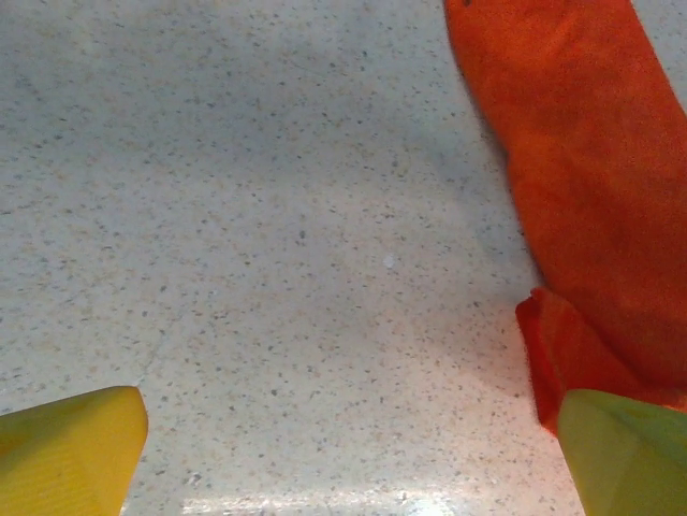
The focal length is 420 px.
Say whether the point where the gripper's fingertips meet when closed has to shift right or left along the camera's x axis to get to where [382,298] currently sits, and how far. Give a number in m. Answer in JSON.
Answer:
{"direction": "right", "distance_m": 0.026}

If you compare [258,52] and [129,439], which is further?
[258,52]

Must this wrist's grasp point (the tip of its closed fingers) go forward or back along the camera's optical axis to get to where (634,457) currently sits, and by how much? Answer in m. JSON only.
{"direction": "back", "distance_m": 0.023}

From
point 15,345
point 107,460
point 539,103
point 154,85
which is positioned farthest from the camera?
point 539,103

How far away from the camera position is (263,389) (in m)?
0.27

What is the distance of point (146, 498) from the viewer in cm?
24.9

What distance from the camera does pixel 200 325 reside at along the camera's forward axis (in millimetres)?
264

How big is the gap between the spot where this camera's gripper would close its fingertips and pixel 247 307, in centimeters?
18.9

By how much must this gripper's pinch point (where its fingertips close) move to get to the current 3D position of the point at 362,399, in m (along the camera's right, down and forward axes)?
(0.011, 0.061, 0.189)

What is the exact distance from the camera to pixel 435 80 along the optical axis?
0.31 metres

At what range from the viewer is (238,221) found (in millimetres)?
274

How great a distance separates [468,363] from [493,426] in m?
0.05

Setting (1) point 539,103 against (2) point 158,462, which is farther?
(1) point 539,103

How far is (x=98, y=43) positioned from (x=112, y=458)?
0.909ft

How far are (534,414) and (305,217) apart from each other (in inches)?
8.73

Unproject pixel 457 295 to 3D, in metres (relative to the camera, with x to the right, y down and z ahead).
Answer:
(0.083, 0.027, 0.303)

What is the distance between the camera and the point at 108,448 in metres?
0.08

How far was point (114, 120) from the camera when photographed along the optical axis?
26.4cm

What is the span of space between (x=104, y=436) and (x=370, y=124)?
0.26 meters

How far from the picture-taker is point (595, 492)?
0.269ft

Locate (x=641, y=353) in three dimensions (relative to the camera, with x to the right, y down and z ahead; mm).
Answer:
(208, 67, 289)

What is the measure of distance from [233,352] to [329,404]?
0.236 ft

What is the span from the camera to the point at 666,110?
0.30 metres

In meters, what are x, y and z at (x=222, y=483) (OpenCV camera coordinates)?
(-0.075, 0.141, 0.259)

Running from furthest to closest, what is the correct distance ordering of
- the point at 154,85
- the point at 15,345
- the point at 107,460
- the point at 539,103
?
the point at 539,103 → the point at 154,85 → the point at 15,345 → the point at 107,460

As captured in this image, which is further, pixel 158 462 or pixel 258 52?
pixel 258 52

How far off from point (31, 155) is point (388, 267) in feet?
0.77
